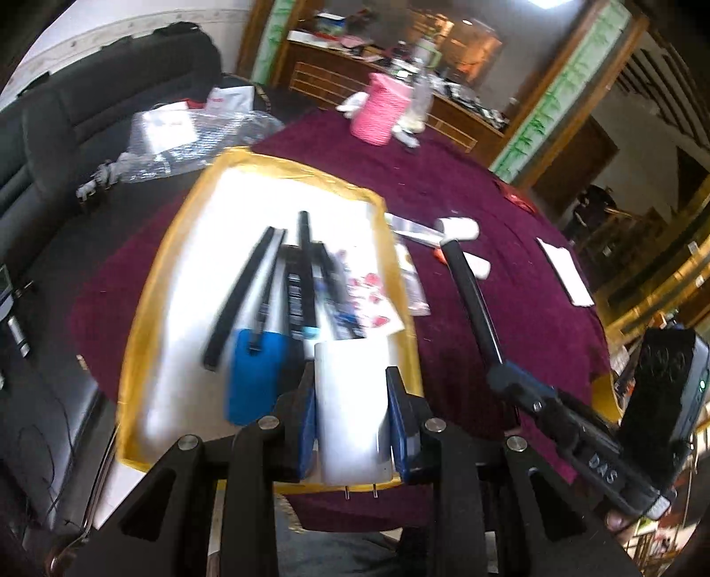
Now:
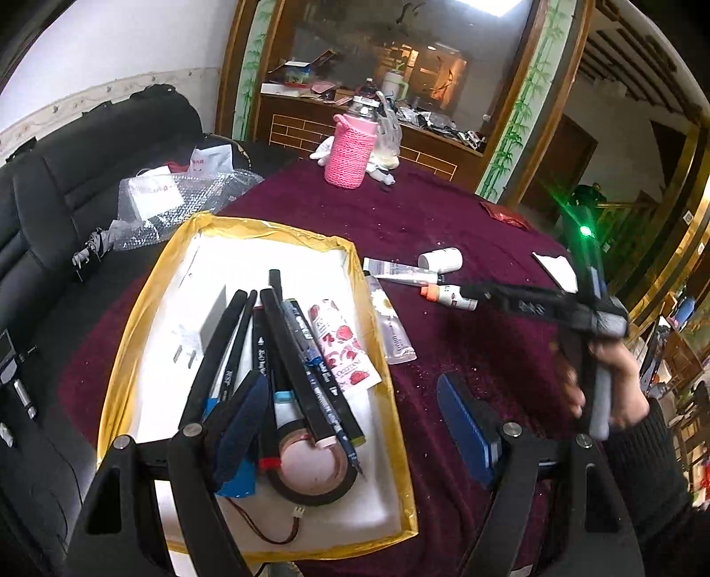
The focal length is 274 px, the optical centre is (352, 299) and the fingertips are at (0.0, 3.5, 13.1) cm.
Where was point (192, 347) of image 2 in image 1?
[223, 276]
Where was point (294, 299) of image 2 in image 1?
[321, 242]
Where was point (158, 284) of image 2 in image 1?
[190, 212]
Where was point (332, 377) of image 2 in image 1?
[355, 319]
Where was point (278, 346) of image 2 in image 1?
[308, 285]
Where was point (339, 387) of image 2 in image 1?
[360, 329]
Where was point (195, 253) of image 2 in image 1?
[224, 187]
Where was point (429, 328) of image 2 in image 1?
[440, 288]
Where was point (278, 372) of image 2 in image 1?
[308, 308]
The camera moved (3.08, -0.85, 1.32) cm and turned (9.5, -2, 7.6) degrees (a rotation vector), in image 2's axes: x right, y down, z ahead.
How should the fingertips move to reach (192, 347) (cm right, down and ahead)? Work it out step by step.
Match in image 1: (223, 276)
Lens distortion: too large to triangulate
Estimated depth ≈ 17.9 cm
Right of the camera ≈ -12.0 cm
Down from the camera ≈ 3.6 cm
From the fingertips = (right, down, depth) - fingertips = (-12.0, 3.6, 17.9) - (0.0, 3.5, 13.1) = (-12.0, 0.1, 4.8) cm
Between the fingers? no
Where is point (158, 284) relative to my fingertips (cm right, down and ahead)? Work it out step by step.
Match in image 1: (190, 212)
Lens distortion: too large to triangulate
Estimated depth ≈ 18.5 cm
Right of the camera ≈ -16.0 cm
Down from the camera ≈ -1.3 cm
From the fingertips = (right, down, depth) - fingertips = (-16.0, -1.3, 18.5) - (0.0, 3.5, 13.1) = (-16.0, -4.8, 5.4) cm
Between the fingers? no
